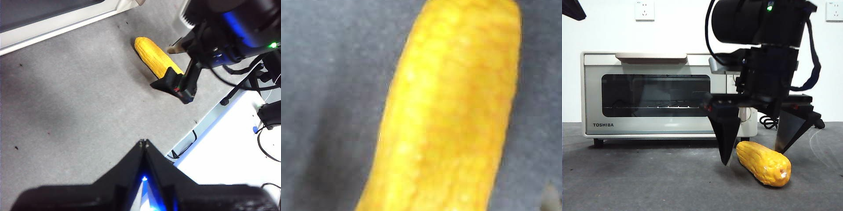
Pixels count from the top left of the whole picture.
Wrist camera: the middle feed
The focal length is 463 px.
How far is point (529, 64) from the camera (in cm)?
15.3
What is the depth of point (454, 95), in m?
0.117
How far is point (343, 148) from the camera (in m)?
0.153
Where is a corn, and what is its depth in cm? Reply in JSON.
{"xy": [449, 134], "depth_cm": 11.7}
